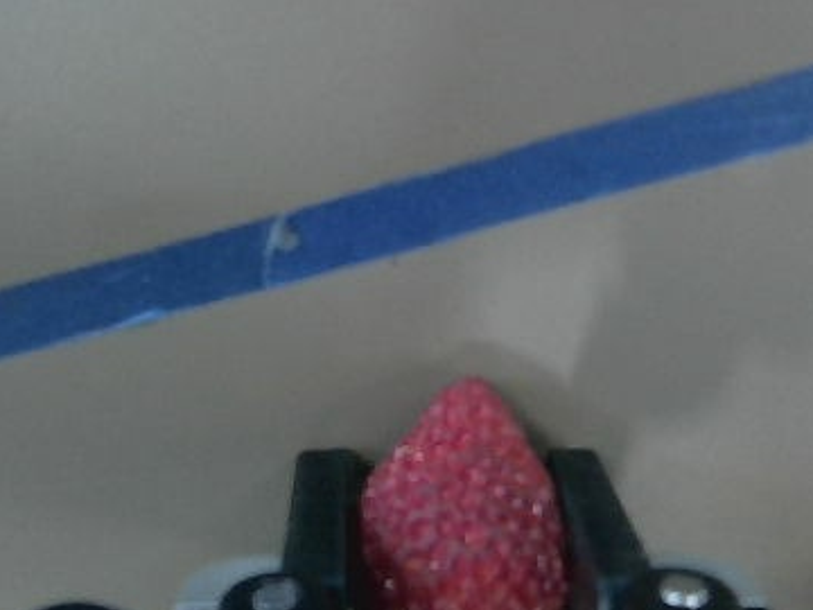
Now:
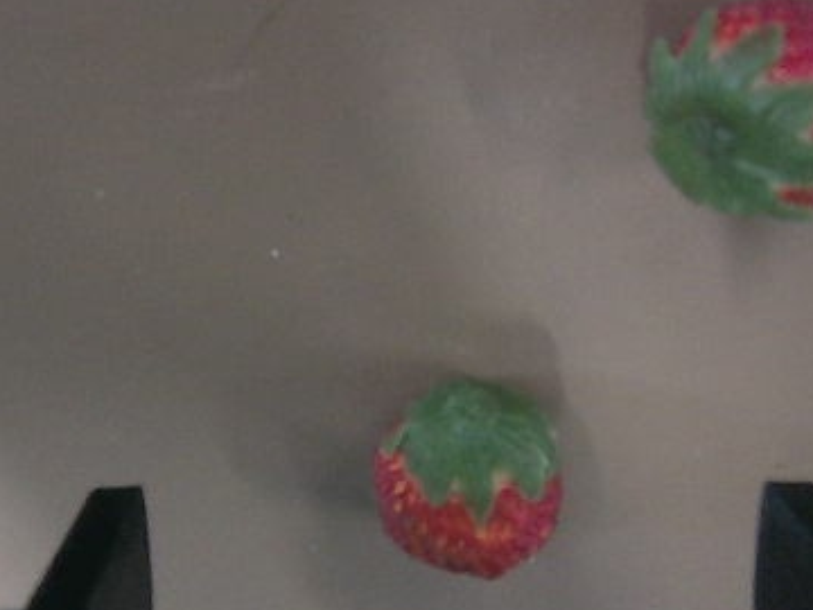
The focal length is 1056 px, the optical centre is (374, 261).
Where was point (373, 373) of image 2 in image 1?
out of view
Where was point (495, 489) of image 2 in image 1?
out of view
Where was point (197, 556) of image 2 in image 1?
out of view
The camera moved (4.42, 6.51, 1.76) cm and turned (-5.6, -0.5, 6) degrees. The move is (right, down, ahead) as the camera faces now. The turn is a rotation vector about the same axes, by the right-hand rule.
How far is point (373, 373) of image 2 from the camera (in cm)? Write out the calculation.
Match in image 1: out of view, so can't triangulate
Estimated depth ≈ 18.4 cm
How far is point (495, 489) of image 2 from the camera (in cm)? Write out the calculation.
Match in image 1: out of view, so can't triangulate
Estimated depth ≈ 16.6 cm
